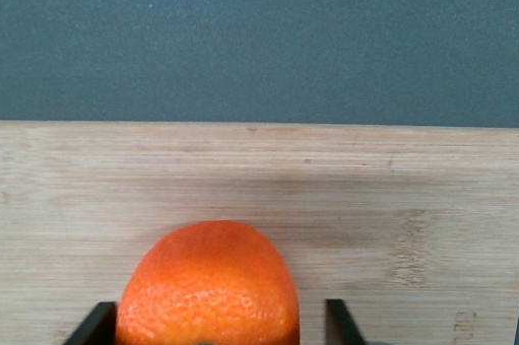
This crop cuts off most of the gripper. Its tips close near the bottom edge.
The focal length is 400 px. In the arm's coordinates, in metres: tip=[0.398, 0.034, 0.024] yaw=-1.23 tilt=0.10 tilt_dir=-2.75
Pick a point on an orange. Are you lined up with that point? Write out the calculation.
Orange: pixel (208, 317)
Where the gripper would land: (223, 329)
Error right in the picture ≈ -0.001 m
Error up in the picture ≈ 0.029 m
Picture right, in the arm's axes = (cos(yaw), sin(yaw)) = (cos(-1.23), sin(-1.23)) = (0.334, -0.942)
Picture up, in the arm's axes = (-sin(yaw), cos(yaw)) = (0.942, 0.334)
Move = error right × picture right + error up × picture up = -0.001 × (0.334, -0.942) + 0.029 × (0.942, 0.334) = (0.027, 0.011) m
Goal = tip + move = (0.398, 0.034) + (0.027, 0.011) = (0.425, 0.045) m
Distance to move = √(0.027² + 0.011²) = 0.029 m
Lined up (within 0.02 m)? 0.029 ≥ 0.02, so no
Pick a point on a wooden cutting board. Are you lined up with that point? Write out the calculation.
Wooden cutting board: pixel (407, 196)
Where the gripper would land: (223, 329)
Error right in the picture ≈ 0.082 m
Error up in the picture ≈ 0.052 m
Picture right, in the arm's axes = (cos(yaw), sin(yaw)) = (cos(-1.23), sin(-1.23)) = (0.334, -0.942)
Picture up, in the arm's axes = (-sin(yaw), cos(yaw)) = (0.942, 0.334)
Move = error right × picture right + error up × picture up = 0.082 × (0.334, -0.942) + 0.052 × (0.942, 0.334) = (0.076, -0.060) m
Goal = tip + move = (0.398, 0.034) + (0.076, -0.060) = (0.474, -0.026) m
Distance to move = √(0.076² + (-0.060)²) = 0.097 m
Lined up (within 0.02 m)? 0.097 ≥ 0.02, so no
